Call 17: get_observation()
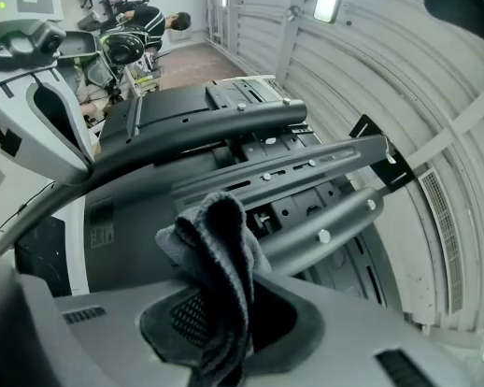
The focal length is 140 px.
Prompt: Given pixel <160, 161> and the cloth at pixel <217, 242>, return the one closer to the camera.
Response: cloth at pixel <217, 242>

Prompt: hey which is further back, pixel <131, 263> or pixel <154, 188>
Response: pixel <154, 188>

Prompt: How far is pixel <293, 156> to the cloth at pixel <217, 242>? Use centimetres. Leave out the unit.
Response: 21.2

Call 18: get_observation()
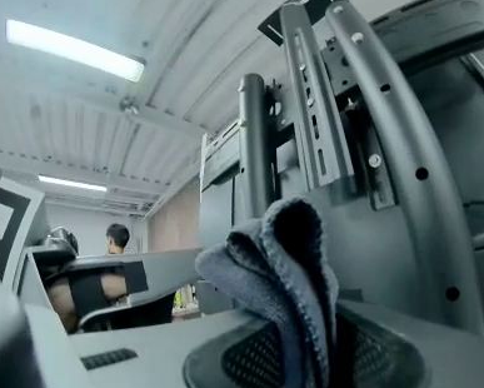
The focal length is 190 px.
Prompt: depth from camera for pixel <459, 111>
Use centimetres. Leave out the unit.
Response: 13.7

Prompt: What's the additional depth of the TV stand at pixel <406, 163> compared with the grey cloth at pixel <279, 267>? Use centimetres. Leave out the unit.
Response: 4.1

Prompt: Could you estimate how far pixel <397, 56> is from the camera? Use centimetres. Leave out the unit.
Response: 15.8

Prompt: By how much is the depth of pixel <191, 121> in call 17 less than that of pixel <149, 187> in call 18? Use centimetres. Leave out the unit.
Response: 418.3

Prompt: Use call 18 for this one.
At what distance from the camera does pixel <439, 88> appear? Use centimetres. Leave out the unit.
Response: 16.2

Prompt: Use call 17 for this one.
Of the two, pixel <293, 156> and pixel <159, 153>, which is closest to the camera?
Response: pixel <159, 153>

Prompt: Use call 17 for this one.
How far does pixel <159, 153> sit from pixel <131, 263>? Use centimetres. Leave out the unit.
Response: 18.2

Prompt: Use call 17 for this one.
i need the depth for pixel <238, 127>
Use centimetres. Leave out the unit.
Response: 21.7

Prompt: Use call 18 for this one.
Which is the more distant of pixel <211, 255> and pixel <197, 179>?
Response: pixel <197, 179>

